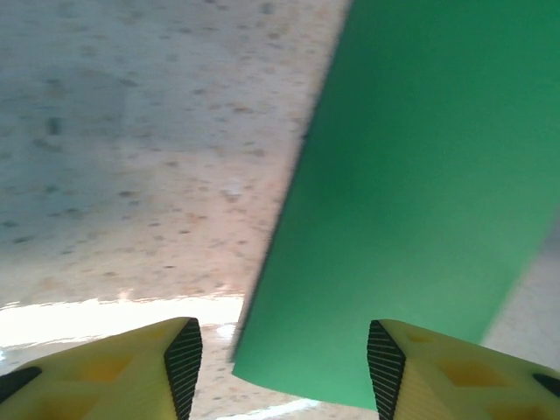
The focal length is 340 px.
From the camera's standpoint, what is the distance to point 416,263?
0.627 ft

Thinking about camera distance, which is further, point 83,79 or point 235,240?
point 235,240

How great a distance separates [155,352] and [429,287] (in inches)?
6.84

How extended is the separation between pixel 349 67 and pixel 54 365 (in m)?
0.146

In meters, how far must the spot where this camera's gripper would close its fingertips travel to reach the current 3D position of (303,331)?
0.087

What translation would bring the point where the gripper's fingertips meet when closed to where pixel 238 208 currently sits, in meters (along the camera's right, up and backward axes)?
(-0.019, 0.035, -0.049)

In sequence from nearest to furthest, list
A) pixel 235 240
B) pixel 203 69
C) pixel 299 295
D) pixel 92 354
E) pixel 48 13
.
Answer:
pixel 92 354 < pixel 48 13 < pixel 203 69 < pixel 235 240 < pixel 299 295

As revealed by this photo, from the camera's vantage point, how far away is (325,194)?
161mm

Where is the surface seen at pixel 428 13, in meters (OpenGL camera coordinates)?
(0.066, 0.087, -0.150)

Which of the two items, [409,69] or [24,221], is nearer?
[24,221]

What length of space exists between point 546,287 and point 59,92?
1.336 feet

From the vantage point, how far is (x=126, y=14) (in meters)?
0.106

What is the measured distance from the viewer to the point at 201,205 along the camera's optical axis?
0.134 m

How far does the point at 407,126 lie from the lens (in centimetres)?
16.4

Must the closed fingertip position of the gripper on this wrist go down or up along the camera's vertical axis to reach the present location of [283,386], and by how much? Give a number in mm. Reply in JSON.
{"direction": "down", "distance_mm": 60}

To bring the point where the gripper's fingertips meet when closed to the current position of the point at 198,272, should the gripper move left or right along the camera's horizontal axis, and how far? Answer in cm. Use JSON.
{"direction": "left", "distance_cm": 3.5}

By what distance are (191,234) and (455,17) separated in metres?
0.152

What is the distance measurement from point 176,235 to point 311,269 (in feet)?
0.225

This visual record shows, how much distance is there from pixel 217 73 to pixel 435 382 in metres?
0.115

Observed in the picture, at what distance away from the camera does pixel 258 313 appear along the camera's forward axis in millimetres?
161

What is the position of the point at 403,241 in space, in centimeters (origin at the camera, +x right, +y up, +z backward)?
(6.7, -1.7, -18.4)

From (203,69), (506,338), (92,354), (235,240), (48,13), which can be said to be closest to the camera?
(92,354)

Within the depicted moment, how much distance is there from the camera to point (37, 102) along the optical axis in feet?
0.331

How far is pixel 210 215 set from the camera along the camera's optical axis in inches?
5.40

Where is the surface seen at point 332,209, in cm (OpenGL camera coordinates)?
(2.5, 0.0, -16.4)

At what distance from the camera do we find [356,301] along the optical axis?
18.4cm
